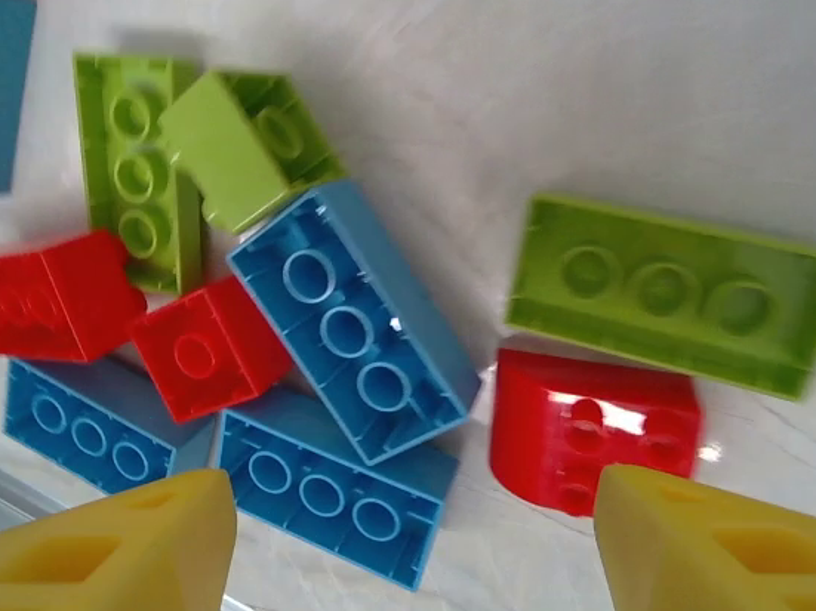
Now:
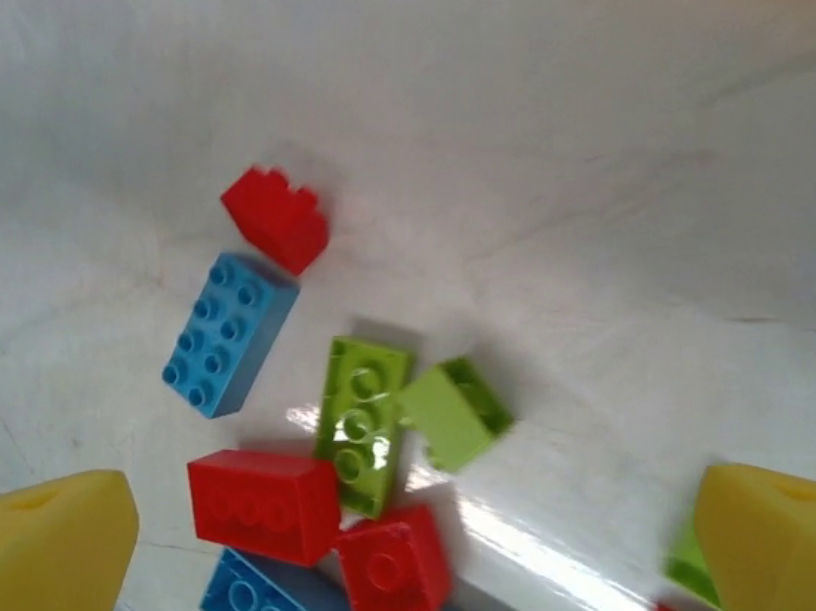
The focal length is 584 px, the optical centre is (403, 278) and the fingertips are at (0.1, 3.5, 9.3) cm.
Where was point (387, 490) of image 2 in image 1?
[185, 258]
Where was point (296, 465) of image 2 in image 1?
[52, 240]
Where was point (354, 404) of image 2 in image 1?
[126, 150]
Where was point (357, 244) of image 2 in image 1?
out of view
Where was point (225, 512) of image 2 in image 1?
out of view
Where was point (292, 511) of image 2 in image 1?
[54, 298]
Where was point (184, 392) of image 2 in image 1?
out of view
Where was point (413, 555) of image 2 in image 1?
[221, 330]
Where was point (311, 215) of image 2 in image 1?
out of view
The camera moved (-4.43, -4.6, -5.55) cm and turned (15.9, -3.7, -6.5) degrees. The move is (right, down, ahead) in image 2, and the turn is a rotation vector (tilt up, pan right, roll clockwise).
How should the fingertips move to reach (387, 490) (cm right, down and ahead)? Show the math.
Match in image 1: (185, 258)
Lens distortion: small
Without the rotation = (185, 258) rotated by (-15.9, 3.7, 6.5) degrees = (217, 398)
Shift in x = 217 − 387 = -170 px
Pixels from centre = 217 − 403 = -186 px
Depth = (focal length × move right − pixels from centre × move ahead) ÷ shift = (584 × (-4.43) − (-186) × (-5.55)) ÷ (-170) = (-2587.12 − 1032.3) ÷ (-170) = -3619.42 ÷ (-170) = 21.3 cm
Right of the camera = (x − centre x) × depth ÷ focal length = (387 − 403) × 21.3 ÷ 584 = -0.6 cm
Down from the camera = (y − centre y) × depth ÷ focal length = (490 − 278) × 21.3 ÷ 584 = 7.7 cm
From the fingertips = (right, down, depth) − fingertips = (-0.6, 7.7, 21.3) − (0.1, 3.5, 9.3) = (-0.7, 4.2, 12.0) cm
Between the fingers? no
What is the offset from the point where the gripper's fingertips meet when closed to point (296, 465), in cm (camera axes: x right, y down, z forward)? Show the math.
Match in image 1: (52, 240)
Lens distortion: small
Without the rotation = (52, 240) rotated by (-15.9, 3.7, 6.5) degrees = (95, 365)
Shift in x = 95 − 296 = -201 px
Pixels from centre = 95 − 403 = -308 px
Depth = (focal length × move right − pixels from centre × move ahead) ÷ shift = (584 × (-4.43) − (-308) × (-5.55)) ÷ (-201) = (-2587.12 − 1709.4) ÷ (-201) = -4296.52 ÷ (-201) = 21.4 cm
Right of the camera = (x − centre x) × depth ÷ focal length = (296 − 403) × 21.4 ÷ 584 = -3.9 cm
Down from the camera = (y − centre y) × depth ÷ focal length = (465 − 278) × 21.4 ÷ 584 = 6.9 cm
From the fingertips = (right, down, depth) − fingertips = (-3.9, 6.9, 21.4) − (0.1, 3.5, 9.3) = (-4.0, 3.4, 12.1) cm
Between the fingers? no
